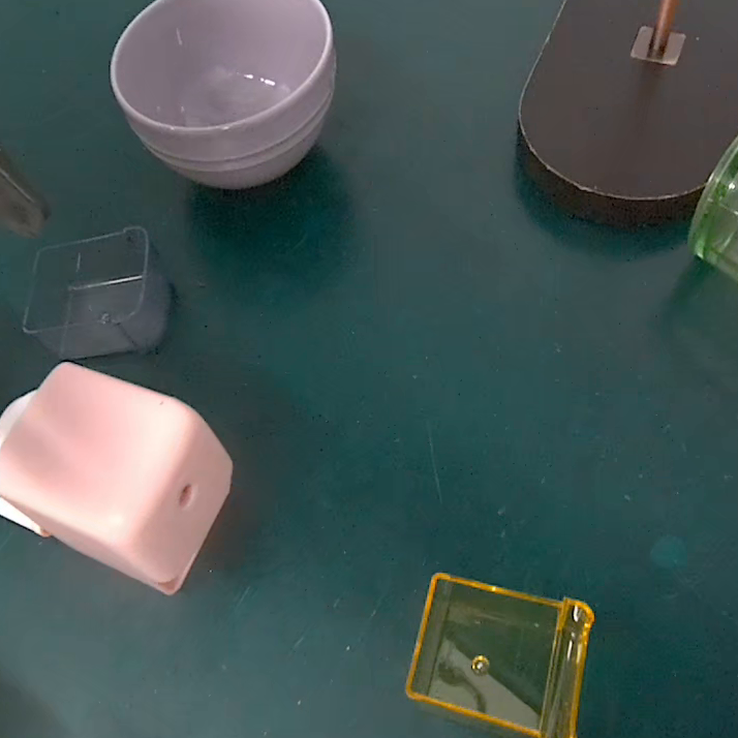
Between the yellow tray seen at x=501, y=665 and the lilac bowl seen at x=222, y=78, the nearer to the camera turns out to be the yellow tray.
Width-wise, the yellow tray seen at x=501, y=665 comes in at 6.5 cm.
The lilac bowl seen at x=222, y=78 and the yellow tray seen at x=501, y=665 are 33.6 cm apart.
